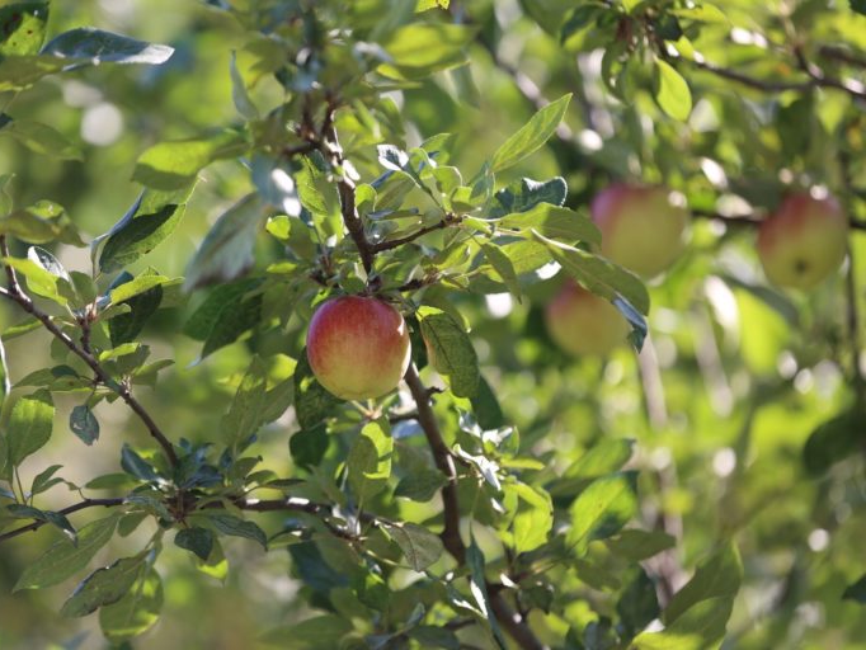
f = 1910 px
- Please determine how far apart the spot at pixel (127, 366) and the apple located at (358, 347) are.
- That's roughly 0.17m.
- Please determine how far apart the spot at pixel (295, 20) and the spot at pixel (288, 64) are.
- That's roughly 0.03m.
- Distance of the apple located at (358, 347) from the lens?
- Estimated at 1.24m.
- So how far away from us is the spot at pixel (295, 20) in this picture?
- The camera is 1.13m from the spot at pixel (295, 20).
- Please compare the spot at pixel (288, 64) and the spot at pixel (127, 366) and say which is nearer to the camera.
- The spot at pixel (288, 64), I think.
